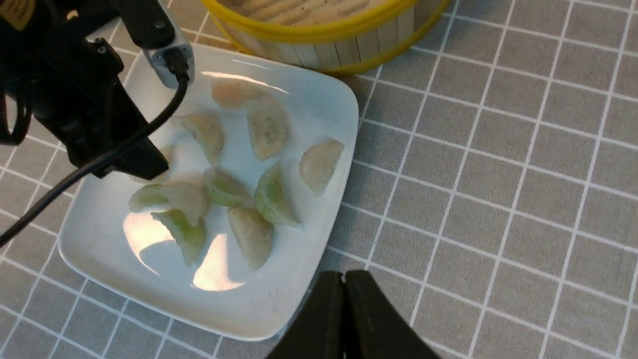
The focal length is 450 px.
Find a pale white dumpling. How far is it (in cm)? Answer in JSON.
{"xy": [320, 158], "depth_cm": 37.0}
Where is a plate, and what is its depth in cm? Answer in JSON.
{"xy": [238, 302], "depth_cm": 36.8}
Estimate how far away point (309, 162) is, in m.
0.369
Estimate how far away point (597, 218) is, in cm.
34.5
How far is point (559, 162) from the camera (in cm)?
36.0
